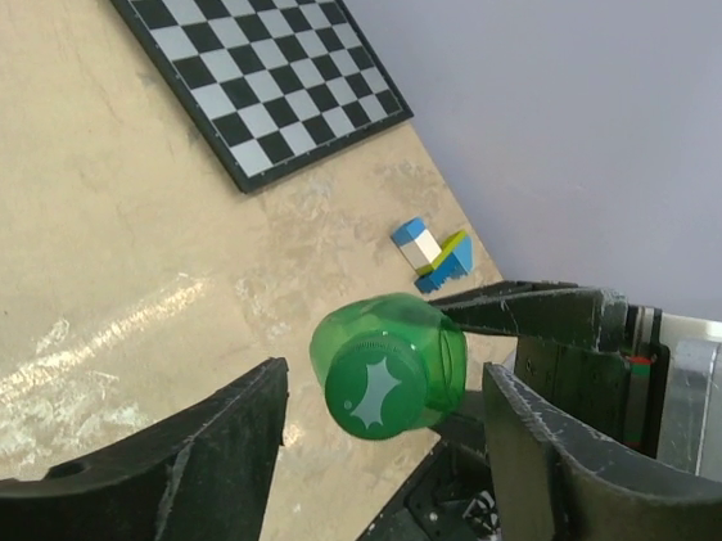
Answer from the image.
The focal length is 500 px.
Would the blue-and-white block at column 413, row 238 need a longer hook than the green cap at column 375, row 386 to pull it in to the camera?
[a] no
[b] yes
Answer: [b] yes
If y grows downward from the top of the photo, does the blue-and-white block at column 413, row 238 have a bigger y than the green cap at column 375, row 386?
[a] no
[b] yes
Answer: [a] no
